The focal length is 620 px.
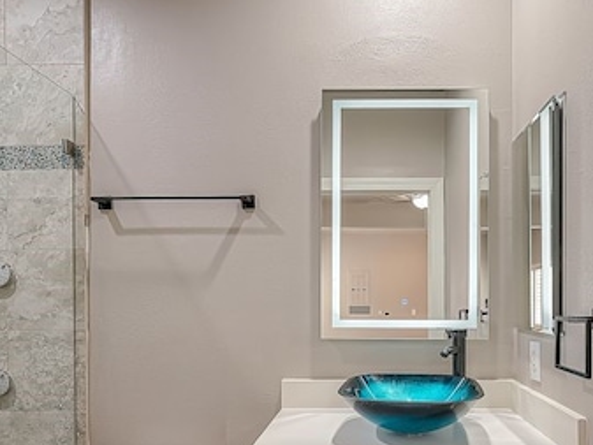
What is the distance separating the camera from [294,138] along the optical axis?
84.5 inches

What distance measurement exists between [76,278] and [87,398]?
0.41 m

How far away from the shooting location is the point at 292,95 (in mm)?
2160

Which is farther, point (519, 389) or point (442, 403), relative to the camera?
point (519, 389)

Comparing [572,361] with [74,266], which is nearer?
[572,361]

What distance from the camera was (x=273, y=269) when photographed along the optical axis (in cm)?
212

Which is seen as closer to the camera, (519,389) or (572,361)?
(572,361)

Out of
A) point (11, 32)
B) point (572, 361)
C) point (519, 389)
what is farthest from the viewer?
point (11, 32)

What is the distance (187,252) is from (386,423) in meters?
0.95

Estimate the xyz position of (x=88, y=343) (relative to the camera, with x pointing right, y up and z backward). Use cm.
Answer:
(-71, -42, -217)

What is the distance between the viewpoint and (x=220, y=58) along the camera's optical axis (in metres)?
2.20

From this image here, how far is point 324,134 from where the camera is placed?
2.11 m

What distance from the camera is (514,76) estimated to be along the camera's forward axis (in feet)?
6.82

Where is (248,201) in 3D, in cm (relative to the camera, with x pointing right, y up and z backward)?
(-15, 7, -211)

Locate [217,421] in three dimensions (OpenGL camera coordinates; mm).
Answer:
(-266, -679, -2098)

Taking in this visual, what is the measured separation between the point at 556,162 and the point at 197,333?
1.28 metres

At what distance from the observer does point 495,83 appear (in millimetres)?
2102

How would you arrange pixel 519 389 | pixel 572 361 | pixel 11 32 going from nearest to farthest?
pixel 572 361 → pixel 519 389 → pixel 11 32

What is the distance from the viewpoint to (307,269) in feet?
6.92

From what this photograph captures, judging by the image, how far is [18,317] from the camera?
208cm

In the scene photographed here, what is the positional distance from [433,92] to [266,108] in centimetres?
57

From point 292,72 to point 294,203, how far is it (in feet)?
1.46

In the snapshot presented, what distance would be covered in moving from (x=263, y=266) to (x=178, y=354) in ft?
1.36
